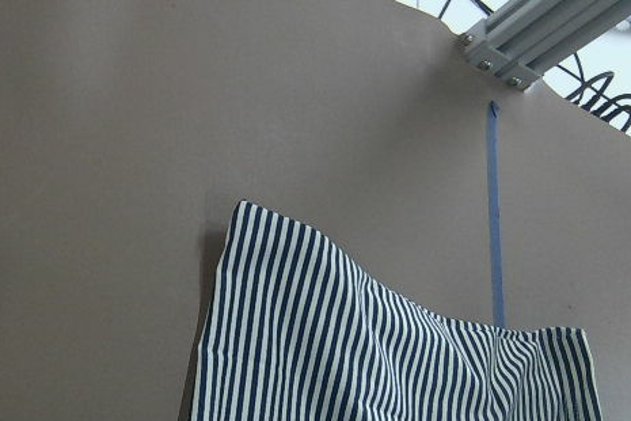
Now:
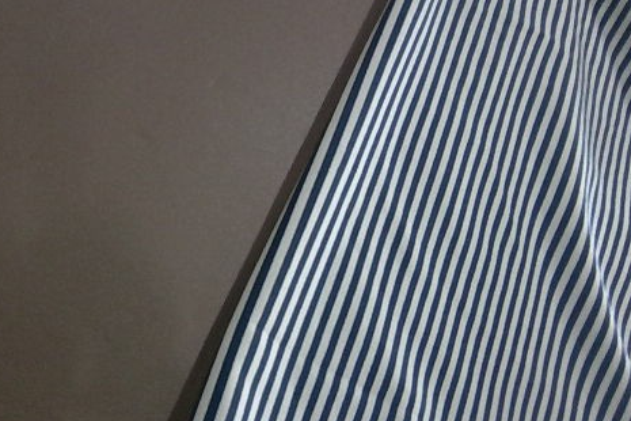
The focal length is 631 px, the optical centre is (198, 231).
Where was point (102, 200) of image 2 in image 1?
out of view
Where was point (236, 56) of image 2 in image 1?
out of view
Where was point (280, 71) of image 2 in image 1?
out of view
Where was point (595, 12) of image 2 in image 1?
out of view
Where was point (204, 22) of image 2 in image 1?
out of view
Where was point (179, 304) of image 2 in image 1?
out of view
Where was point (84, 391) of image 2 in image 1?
out of view
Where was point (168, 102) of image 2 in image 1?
out of view
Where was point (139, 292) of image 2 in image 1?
out of view
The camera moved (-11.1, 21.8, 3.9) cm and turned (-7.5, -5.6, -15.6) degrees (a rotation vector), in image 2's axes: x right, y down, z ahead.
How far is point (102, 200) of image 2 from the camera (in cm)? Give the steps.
Same point in image 1: out of view, so can't triangulate
Depth by eye ≈ 19.7 cm
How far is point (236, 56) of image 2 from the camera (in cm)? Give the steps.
Same point in image 1: out of view, so can't triangulate
Depth by eye ≈ 22.5 cm
